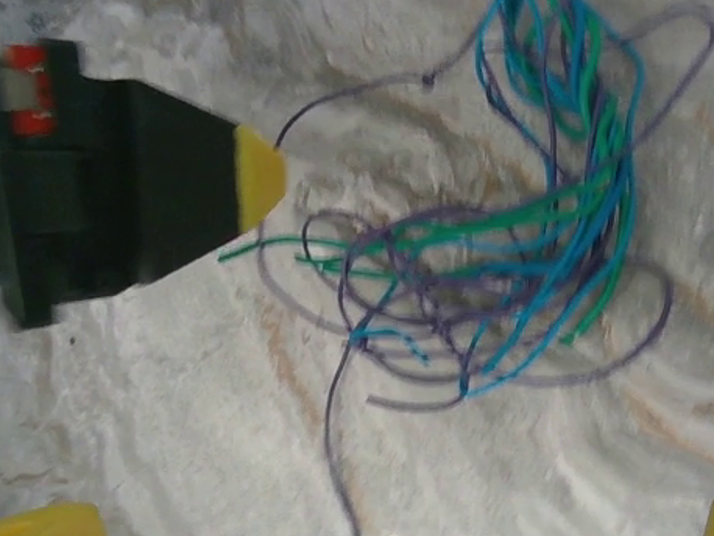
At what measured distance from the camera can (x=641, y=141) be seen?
20.8cm

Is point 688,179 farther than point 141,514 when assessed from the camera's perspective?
No

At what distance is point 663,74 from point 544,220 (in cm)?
6.5

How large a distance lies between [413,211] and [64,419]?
0.247 m

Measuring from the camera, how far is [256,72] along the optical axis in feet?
1.078

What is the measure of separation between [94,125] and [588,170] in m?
0.152

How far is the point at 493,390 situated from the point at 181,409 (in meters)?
0.166

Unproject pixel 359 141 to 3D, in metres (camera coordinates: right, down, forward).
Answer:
(0.002, -0.057, 0.280)

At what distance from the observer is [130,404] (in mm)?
330

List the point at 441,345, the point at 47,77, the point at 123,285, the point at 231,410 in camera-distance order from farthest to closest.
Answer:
the point at 231,410
the point at 441,345
the point at 123,285
the point at 47,77

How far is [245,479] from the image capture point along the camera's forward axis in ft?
0.904

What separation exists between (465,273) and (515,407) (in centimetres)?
5.5

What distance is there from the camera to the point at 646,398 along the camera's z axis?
0.189 m

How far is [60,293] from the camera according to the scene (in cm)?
15.6

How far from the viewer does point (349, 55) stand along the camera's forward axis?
29.4cm

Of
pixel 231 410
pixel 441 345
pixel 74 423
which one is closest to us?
pixel 441 345

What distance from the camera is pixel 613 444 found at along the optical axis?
19.2 cm

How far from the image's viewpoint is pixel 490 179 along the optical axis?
0.238 metres

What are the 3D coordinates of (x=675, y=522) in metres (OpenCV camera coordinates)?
(0.098, 0.078, 0.176)

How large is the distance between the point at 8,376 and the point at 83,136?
0.313 metres

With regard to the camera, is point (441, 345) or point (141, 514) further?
point (141, 514)

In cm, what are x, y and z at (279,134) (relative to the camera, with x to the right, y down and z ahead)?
(-3.8, -6.6, 30.9)
